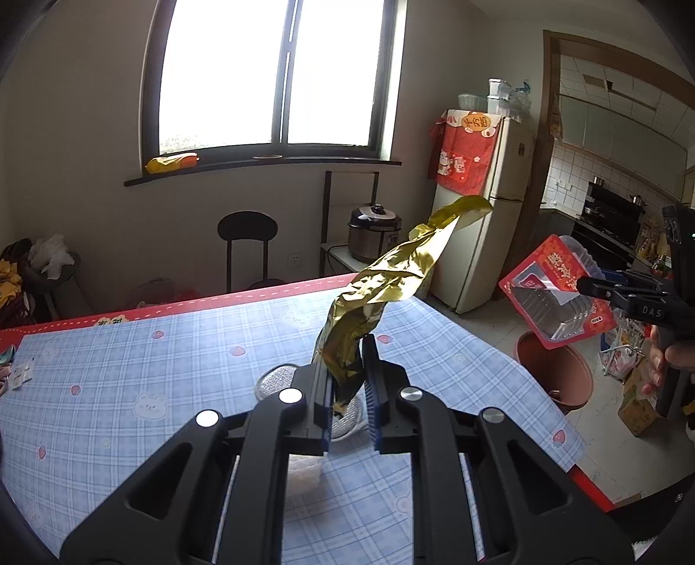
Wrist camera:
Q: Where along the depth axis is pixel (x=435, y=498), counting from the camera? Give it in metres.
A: about 0.038 metres
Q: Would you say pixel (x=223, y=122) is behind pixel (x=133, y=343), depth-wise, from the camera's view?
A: yes
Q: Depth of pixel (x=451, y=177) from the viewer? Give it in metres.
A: about 1.550 metres
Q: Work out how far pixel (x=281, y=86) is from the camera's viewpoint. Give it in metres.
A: about 1.104 metres
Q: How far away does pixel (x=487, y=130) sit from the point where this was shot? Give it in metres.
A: about 1.235 metres
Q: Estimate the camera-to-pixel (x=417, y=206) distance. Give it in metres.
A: about 1.868 metres
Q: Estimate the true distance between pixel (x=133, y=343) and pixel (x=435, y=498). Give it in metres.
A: about 0.561 metres
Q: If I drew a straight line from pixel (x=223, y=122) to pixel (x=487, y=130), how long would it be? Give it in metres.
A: about 1.451 metres
